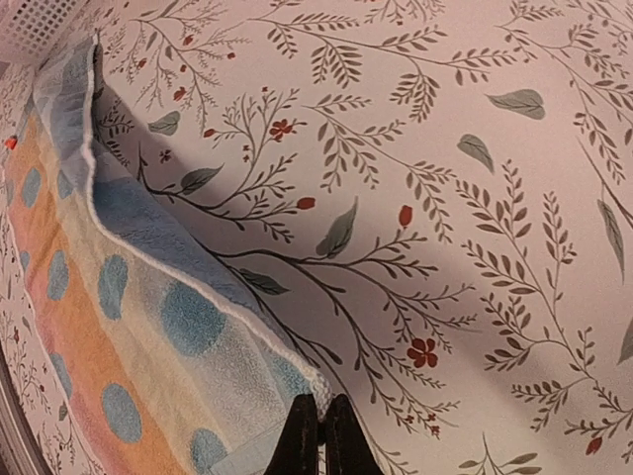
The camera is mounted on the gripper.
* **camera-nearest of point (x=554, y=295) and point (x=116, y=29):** Point (x=554, y=295).
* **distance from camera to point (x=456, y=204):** 14.7 cm.
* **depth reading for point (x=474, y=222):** 14.3 cm.
